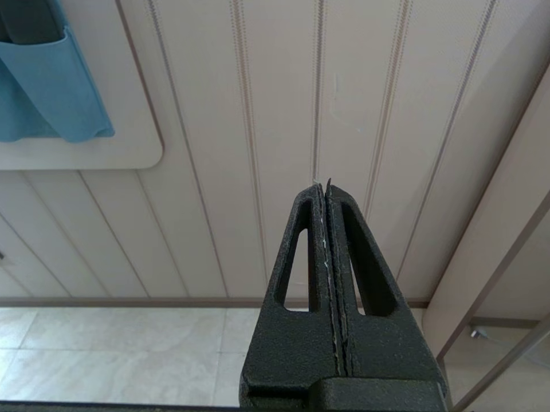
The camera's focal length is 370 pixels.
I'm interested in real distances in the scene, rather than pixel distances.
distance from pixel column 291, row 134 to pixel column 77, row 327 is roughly 91 cm
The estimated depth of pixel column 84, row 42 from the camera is 58 cm.
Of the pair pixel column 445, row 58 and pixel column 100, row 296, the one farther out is pixel column 100, row 296.
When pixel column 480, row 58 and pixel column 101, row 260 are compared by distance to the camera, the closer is pixel column 480, row 58.
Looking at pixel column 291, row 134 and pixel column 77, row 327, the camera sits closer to pixel column 291, row 134.
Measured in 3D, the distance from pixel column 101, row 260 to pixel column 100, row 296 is 20 cm.
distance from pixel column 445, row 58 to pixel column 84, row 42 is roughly 55 cm
